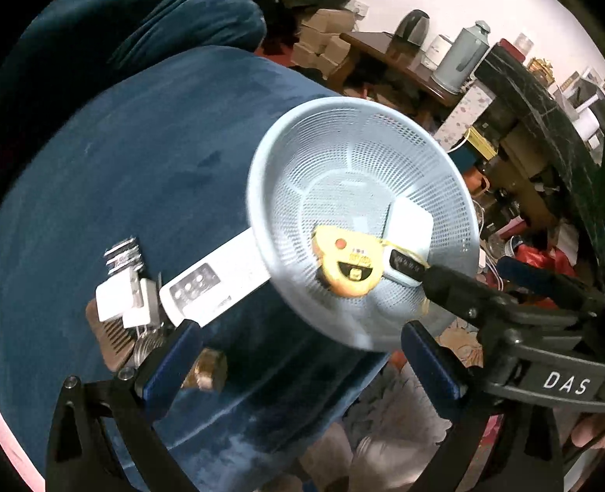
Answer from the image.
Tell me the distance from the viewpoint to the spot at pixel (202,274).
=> About 21.9cm.
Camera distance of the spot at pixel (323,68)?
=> 111.3cm.
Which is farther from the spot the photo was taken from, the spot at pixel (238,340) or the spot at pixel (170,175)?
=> The spot at pixel (170,175), it's more distant.
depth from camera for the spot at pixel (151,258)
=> About 23.2cm from the camera.
